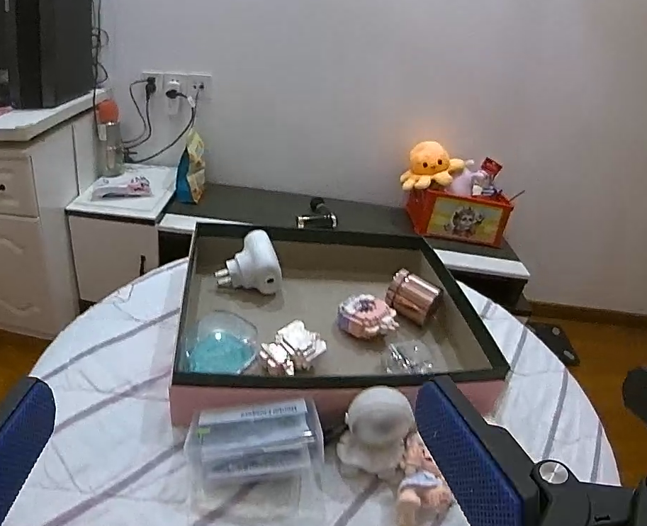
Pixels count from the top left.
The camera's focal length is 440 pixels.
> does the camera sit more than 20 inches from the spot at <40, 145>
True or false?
True.
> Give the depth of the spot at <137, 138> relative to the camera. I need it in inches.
54.9 inches or so.
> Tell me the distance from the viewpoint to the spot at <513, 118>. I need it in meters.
1.434 meters from the camera.
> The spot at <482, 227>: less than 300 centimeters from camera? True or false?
True.
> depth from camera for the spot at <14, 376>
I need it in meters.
The camera is 1.050 meters from the spot at <14, 376>.
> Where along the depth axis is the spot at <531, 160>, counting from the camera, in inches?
About 59.7 inches.
